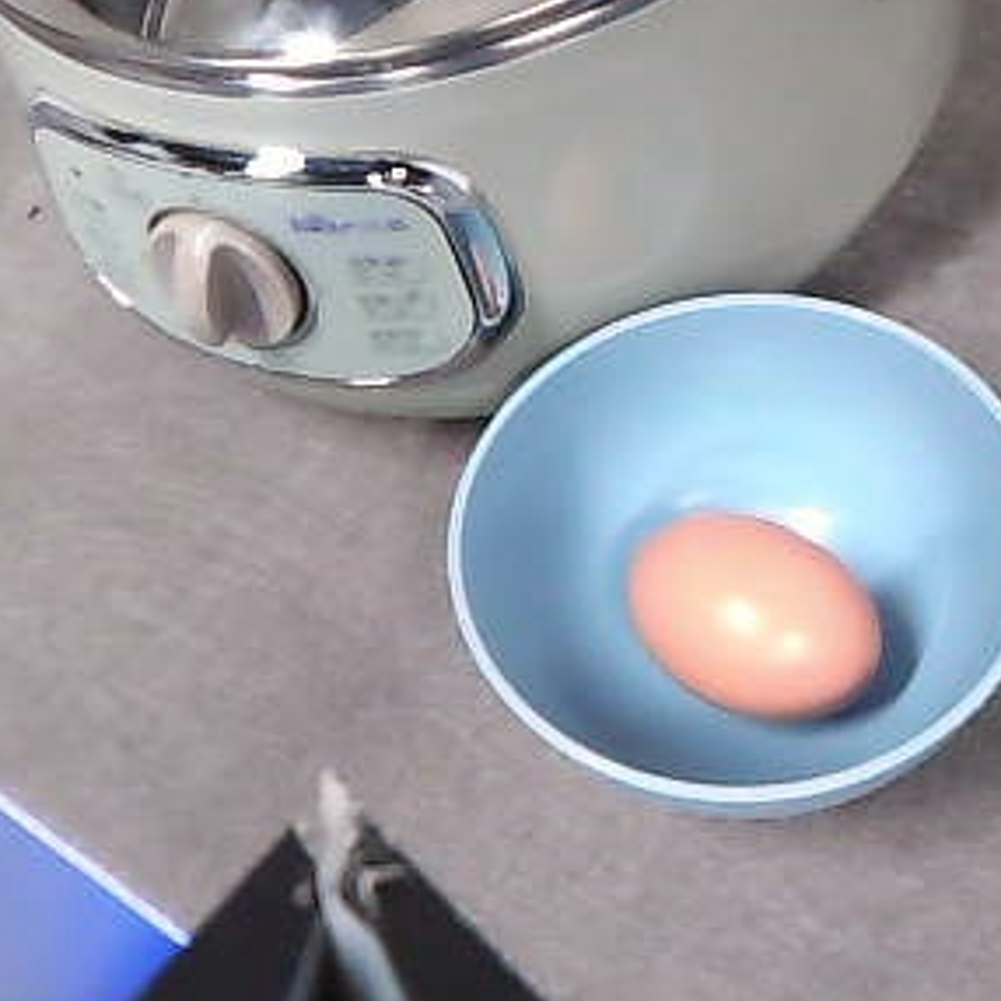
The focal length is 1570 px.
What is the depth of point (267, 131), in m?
0.32
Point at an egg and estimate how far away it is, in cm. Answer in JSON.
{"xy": [747, 614], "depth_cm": 33.9}
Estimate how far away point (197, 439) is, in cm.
44.6
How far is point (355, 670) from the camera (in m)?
0.40
